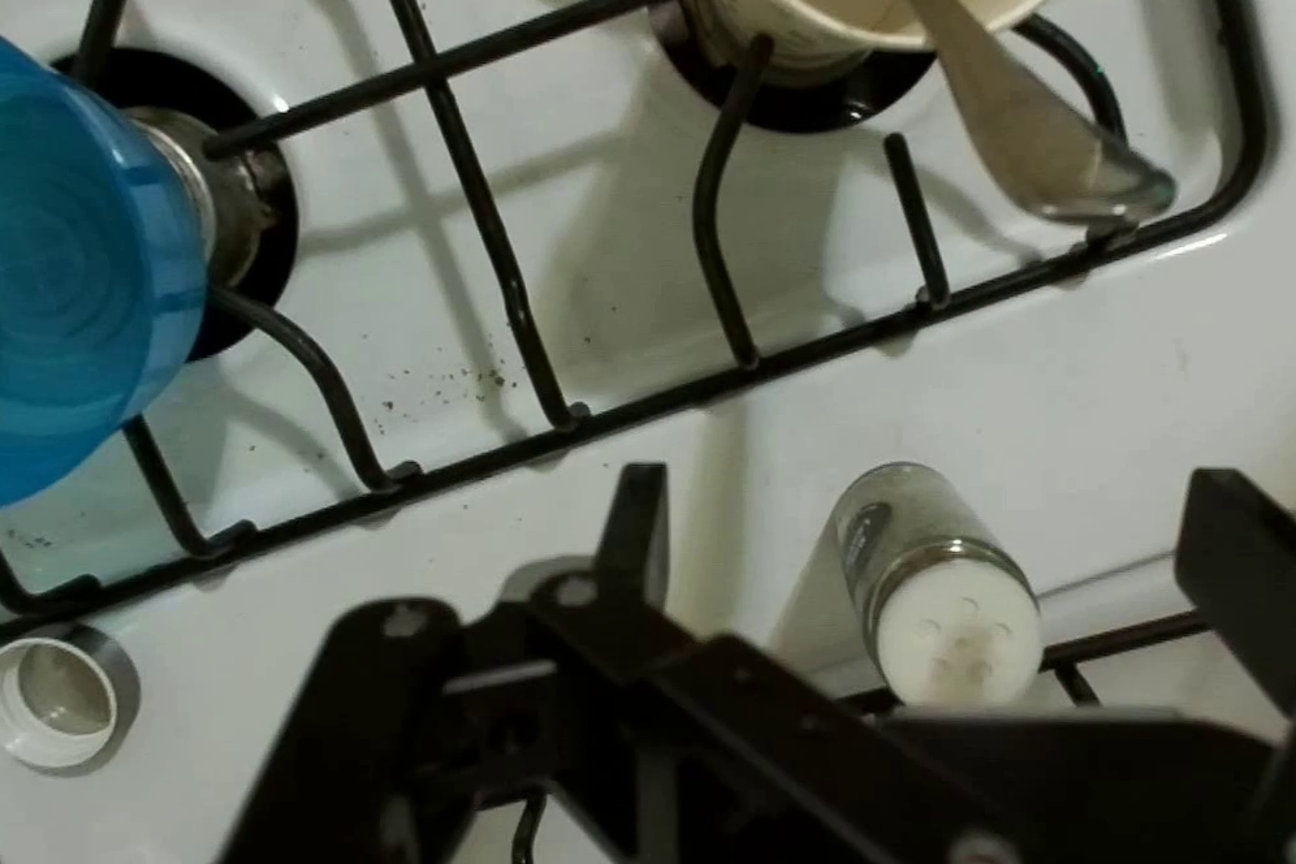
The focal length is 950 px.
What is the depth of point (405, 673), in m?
0.099
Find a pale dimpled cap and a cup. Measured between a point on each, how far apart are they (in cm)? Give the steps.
Pale dimpled cap: at (962, 614), depth ≈ 22.0 cm
Cup: at (800, 13), depth ≈ 17.8 cm
Difference in the image plane ≈ 12.8 cm
Depth difference = 22.0 − 17.8 = 4.2 cm
Distance = √(difference in the image plane² + depth difference²) = √(12.8² + 4.2²) = 13.5 cm
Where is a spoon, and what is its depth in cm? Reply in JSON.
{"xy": [1066, 169], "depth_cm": 13.7}
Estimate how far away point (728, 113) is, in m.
0.256
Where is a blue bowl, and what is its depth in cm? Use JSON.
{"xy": [54, 270], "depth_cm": 26.3}
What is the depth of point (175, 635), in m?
0.313
